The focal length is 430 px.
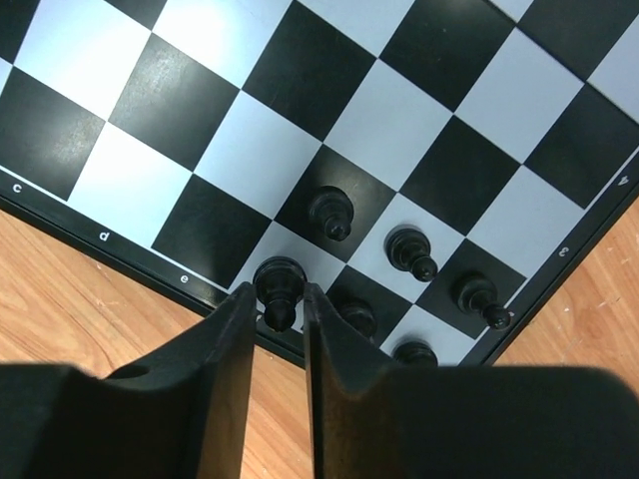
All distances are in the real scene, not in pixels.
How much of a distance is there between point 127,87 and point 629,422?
144mm

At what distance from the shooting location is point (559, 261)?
0.550 ft

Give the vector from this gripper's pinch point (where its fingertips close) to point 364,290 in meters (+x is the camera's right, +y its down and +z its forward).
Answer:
(0.031, 0.001, 0.014)

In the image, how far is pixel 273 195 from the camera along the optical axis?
5.80 inches

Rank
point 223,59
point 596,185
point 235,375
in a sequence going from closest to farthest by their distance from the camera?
point 235,375 → point 223,59 → point 596,185

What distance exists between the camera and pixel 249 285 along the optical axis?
0.142 metres

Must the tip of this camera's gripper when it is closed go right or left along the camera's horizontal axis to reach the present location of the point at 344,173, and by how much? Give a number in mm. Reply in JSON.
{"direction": "right", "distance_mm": 23}

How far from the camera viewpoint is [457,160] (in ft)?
0.493

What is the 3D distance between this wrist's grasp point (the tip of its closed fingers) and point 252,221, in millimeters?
27

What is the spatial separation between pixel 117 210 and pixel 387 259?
0.317 ft

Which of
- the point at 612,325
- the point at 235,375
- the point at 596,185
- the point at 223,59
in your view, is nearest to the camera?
the point at 235,375

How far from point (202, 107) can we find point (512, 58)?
10.2 cm

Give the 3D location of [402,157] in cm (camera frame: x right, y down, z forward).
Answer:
(2.8, -2.8, 14.8)

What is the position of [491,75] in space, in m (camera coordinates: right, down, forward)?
(0.056, -0.054, 0.142)

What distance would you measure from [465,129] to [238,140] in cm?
7.7

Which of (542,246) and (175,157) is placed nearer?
(175,157)

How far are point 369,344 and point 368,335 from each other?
73 mm

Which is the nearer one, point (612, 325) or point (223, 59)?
point (223, 59)

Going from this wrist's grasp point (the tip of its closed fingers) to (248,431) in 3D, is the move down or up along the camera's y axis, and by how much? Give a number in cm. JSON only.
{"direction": "down", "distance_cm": 7.1}

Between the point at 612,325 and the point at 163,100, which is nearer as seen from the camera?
the point at 163,100

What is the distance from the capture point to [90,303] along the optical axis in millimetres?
171

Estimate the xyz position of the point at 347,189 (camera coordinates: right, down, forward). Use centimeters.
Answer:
(1.0, -1.7, 15.0)

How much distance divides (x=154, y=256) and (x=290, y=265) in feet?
0.159

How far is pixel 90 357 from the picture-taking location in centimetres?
17.9

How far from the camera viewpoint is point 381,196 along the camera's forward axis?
0.497ft

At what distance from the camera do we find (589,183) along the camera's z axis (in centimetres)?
15.8

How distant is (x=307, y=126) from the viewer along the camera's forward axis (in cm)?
14.1
